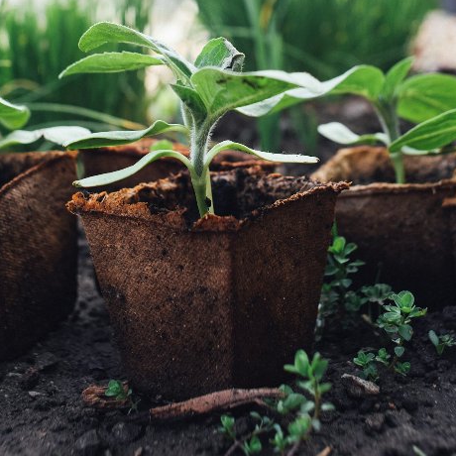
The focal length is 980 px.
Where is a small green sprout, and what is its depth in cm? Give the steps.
Pixel: (195, 99)
Edge pixels: (60, 75), (316, 159)
Apparent span = √((316 − 60)² + (159 − 75)²) = 269 px
Actual span ≈ 7.7 cm
Distance from the camera = focal length × actual span ÷ apparent span = 980 × 7.7 ÷ 269 = 28.1 cm
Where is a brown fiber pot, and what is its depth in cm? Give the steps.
Pixel: (210, 277)
Edge pixels: (109, 306), (329, 239)
Apparent span = √((329 − 109)² + (306 − 239)²) = 230 px
Actual span ≈ 6.9 cm
Distance from the camera = focal length × actual span ÷ apparent span = 980 × 6.9 ÷ 230 = 29.4 cm
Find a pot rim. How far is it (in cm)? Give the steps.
Pixel: (176, 214)
Edge pixels: (69, 210), (347, 186)
Apparent span = √((347 − 69)² + (210 − 186)²) = 279 px
Actual span ≈ 8.1 cm
Distance from the camera = focal length × actual span ÷ apparent span = 980 × 8.1 ÷ 279 = 28.5 cm
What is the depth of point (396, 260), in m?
0.35
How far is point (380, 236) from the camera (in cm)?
34.4
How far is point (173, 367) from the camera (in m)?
0.30
